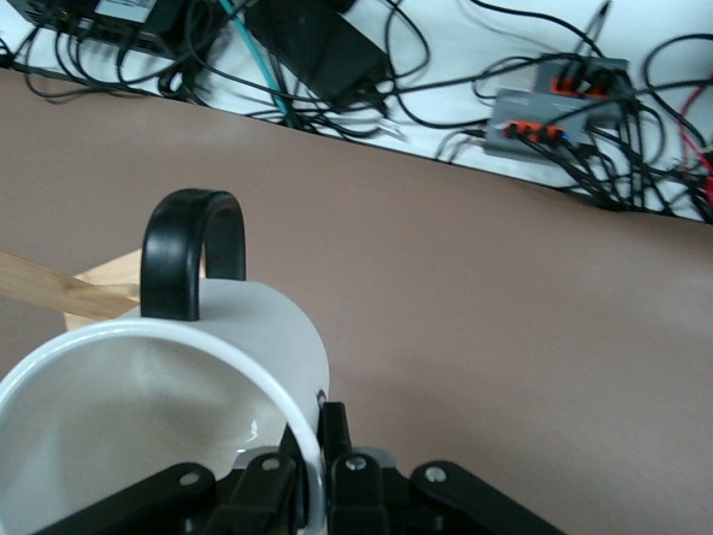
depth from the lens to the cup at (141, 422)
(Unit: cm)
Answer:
Around 17.6 centimeters.
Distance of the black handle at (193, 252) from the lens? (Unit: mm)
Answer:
Around 122 millimeters.
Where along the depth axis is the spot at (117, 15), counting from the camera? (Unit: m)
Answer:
Around 0.579 meters.
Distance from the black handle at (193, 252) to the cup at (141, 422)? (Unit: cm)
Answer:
Around 9.2 centimeters.
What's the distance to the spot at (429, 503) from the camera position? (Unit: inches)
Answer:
Around 4.1 inches.
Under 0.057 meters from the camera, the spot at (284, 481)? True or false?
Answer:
False.
